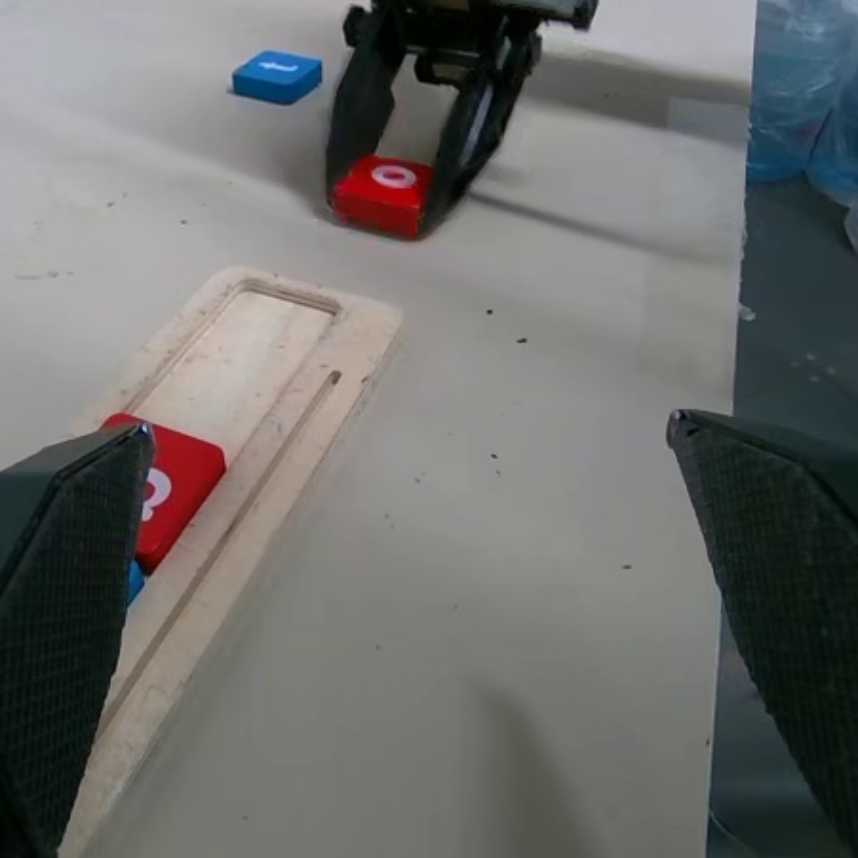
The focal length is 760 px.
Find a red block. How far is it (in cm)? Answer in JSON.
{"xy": [379, 196], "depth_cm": 24.4}
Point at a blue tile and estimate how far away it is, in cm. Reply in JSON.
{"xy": [274, 77], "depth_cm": 31.5}
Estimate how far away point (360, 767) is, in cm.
13.2
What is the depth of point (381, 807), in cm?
12.8
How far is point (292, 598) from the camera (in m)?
0.155
